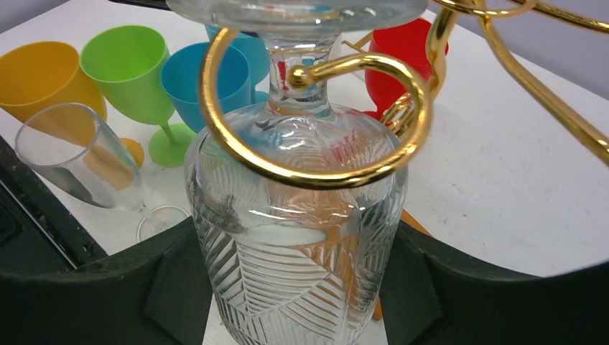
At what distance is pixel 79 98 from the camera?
30.4cm

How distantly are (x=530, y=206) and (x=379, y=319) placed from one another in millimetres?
270

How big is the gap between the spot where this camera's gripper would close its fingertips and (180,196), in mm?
310

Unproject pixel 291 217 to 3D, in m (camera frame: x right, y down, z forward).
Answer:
(-0.003, 0.013, 0.087)

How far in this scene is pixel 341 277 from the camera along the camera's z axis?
0.322ft

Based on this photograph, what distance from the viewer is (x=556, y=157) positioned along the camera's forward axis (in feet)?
1.542

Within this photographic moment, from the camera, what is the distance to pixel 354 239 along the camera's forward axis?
0.093 metres

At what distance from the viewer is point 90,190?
0.235 m

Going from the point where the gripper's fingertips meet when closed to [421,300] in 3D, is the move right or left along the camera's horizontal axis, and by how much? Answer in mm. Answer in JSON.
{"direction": "right", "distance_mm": 36}

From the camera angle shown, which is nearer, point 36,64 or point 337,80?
point 36,64

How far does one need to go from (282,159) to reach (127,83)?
272 mm

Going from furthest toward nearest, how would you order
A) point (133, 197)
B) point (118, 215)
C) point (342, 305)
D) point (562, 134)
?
point (562, 134)
point (118, 215)
point (133, 197)
point (342, 305)

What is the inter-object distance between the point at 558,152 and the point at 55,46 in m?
0.673

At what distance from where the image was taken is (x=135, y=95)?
30.9 cm

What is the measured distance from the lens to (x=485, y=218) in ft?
1.371

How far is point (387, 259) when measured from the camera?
0.112m

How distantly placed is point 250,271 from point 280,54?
63 millimetres

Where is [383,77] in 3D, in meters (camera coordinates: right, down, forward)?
(0.092, -0.106, 0.349)

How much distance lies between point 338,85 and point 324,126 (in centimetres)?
45.1

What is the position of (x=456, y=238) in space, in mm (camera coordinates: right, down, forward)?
(200, 86, 402)

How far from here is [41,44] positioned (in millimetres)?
311

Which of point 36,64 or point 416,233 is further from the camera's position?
point 36,64

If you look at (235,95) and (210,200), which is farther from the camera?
(235,95)

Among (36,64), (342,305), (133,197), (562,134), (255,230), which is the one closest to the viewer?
(255,230)

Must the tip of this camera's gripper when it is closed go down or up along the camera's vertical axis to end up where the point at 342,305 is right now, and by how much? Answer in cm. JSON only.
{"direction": "down", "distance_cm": 2.8}

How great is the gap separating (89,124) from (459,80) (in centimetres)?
54.6

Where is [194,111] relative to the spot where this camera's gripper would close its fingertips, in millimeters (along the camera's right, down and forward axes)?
(-99, -75, 145)
